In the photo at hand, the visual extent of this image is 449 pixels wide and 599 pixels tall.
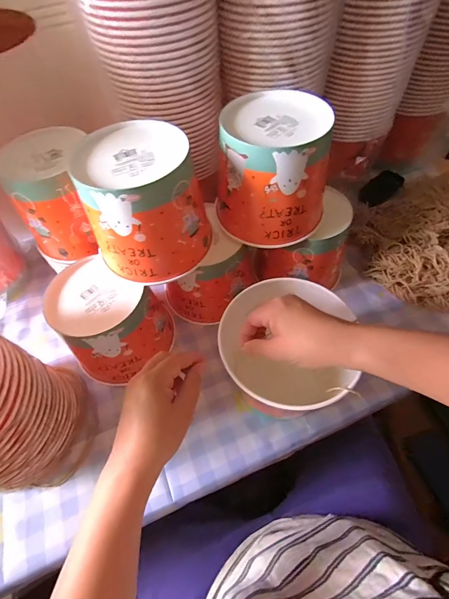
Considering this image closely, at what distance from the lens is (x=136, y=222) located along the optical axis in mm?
325

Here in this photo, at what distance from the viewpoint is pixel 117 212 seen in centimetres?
31.6

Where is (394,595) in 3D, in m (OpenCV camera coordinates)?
(0.143, 0.249, 0.255)

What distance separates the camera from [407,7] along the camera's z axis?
15.62 inches

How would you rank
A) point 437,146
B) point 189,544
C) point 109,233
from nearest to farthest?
point 109,233 < point 189,544 < point 437,146

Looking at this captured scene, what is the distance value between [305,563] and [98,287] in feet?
1.356

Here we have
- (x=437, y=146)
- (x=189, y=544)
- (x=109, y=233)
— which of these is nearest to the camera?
(x=109, y=233)

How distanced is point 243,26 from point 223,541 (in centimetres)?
76.7

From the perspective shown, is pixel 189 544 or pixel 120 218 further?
pixel 189 544

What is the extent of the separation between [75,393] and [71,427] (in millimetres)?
51

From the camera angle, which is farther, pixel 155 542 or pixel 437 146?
pixel 437 146

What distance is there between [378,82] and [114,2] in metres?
0.387

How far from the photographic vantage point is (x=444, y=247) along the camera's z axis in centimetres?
51.3

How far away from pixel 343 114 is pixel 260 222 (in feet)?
0.972

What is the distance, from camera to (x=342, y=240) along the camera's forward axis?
0.459 m

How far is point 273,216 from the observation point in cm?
38.6

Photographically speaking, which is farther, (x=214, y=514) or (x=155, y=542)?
(x=214, y=514)

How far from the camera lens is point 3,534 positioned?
14.65 inches

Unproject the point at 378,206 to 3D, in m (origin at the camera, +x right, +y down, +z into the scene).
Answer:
(0.312, -0.188, 0.611)

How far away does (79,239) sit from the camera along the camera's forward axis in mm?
453

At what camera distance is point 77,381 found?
480mm

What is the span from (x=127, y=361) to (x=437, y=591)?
15.34 inches

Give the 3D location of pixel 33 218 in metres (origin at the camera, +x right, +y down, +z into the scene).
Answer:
(-0.268, -0.114, 0.425)
